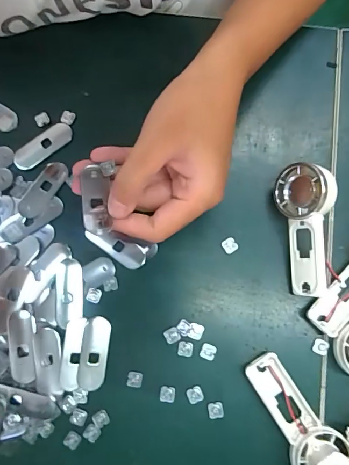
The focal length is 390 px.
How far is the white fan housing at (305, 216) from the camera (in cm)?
27.9
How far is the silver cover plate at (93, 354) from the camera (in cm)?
27.5
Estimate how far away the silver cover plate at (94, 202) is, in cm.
24.6
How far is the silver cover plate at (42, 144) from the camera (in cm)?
30.4
